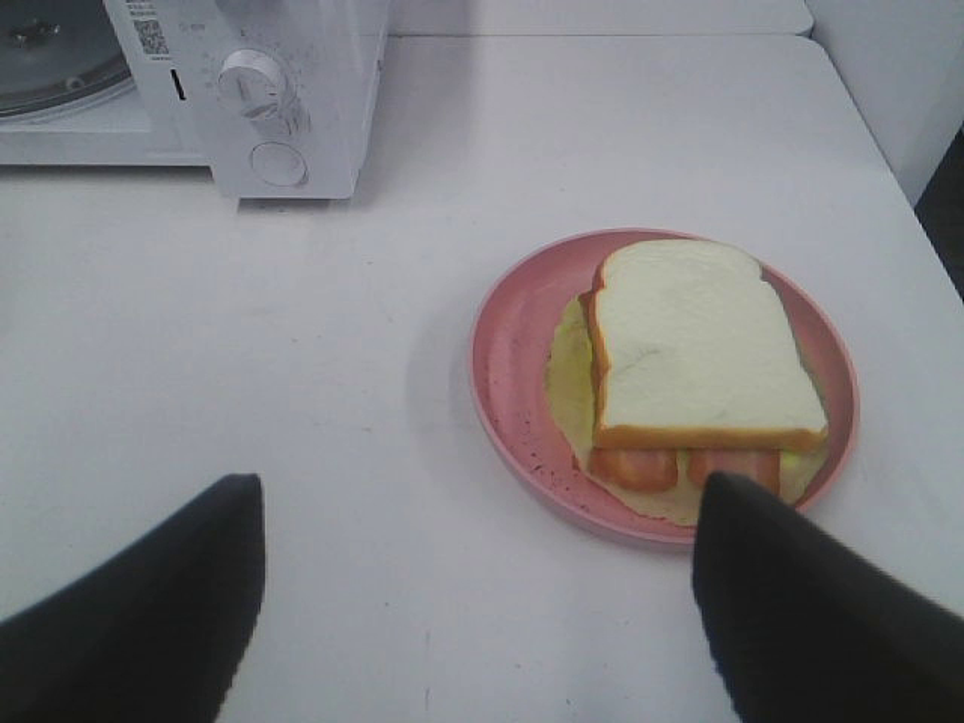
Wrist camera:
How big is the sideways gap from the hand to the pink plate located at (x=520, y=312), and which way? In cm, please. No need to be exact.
3cm right.

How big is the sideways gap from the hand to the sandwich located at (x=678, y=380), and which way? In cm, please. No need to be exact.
10cm right.

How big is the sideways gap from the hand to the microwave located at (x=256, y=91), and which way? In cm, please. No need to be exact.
12cm left.

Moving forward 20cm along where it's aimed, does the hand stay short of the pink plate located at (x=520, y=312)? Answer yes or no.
Yes.

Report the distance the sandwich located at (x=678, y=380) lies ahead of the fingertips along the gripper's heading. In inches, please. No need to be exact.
About 9in.

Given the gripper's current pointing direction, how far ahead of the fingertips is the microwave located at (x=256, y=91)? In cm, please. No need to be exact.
About 36cm.

